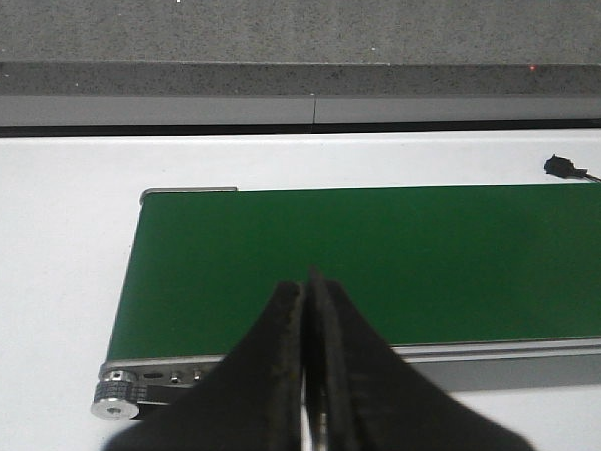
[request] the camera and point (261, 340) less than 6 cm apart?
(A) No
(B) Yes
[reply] A
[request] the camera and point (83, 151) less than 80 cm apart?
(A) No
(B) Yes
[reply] B
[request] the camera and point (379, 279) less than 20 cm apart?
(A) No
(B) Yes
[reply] A
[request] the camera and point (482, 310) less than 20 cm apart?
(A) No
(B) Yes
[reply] A
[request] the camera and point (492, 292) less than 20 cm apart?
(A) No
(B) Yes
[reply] A
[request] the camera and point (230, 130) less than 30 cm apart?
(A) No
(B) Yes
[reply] A
